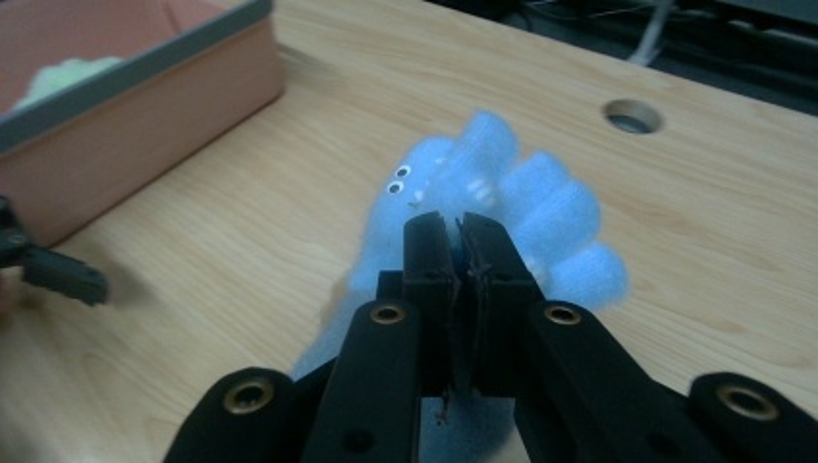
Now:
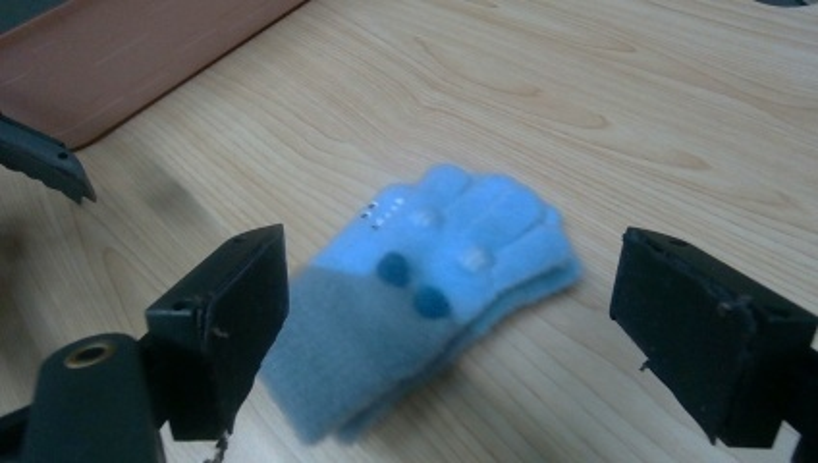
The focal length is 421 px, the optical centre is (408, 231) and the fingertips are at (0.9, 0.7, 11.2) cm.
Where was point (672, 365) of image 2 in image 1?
[596, 446]
